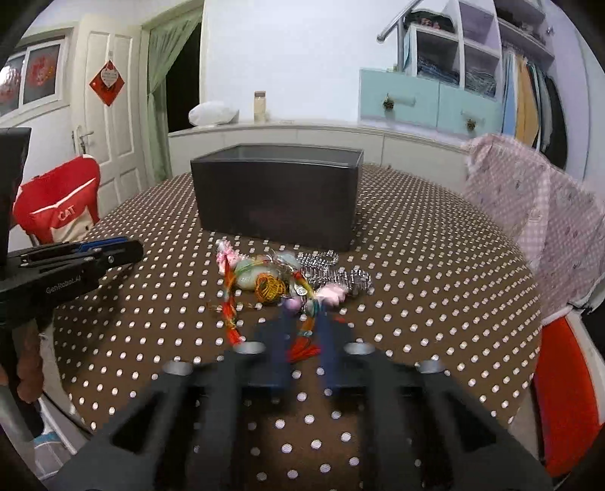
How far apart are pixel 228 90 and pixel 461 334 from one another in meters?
1.765

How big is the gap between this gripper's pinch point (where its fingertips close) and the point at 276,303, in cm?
1.8

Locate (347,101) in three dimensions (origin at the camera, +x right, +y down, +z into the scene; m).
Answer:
(0.274, -0.879, 1.203)

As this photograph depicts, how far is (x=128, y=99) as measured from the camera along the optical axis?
1314 mm

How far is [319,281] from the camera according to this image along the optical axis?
0.145m

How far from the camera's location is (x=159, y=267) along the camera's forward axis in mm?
158

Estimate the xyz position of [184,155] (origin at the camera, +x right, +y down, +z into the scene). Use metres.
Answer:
(-0.651, -0.507, 1.111)

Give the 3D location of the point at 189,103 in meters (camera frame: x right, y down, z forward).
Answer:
(-1.100, -1.398, 1.782)

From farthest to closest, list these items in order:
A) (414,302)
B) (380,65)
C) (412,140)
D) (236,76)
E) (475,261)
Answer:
(236,76) → (380,65) → (412,140) → (475,261) → (414,302)

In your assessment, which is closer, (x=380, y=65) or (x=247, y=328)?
(x=247, y=328)

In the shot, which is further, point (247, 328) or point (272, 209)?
point (272, 209)

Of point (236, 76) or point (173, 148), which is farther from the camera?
point (236, 76)

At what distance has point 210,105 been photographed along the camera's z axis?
47.36 inches

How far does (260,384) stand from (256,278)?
8.0cm

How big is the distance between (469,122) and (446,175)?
1.017 ft

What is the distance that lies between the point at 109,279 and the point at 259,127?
3.295 ft

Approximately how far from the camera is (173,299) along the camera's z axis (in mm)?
132

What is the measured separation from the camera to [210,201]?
0.190 m

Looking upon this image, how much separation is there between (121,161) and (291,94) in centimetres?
150.9

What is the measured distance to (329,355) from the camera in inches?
2.99

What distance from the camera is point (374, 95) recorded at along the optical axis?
84.9cm

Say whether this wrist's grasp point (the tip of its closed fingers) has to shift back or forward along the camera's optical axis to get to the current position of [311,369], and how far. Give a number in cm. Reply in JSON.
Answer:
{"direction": "back", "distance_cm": 3.1}

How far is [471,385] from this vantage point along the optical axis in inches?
3.13

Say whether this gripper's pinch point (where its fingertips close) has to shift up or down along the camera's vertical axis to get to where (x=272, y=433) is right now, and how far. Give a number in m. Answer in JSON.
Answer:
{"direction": "down", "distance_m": 0.038}

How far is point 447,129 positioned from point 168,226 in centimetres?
114.3

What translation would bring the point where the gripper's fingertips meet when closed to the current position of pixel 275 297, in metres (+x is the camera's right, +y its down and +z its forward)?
(-0.016, -0.007, 0.003)

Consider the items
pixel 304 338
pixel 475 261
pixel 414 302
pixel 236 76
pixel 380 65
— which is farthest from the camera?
pixel 236 76
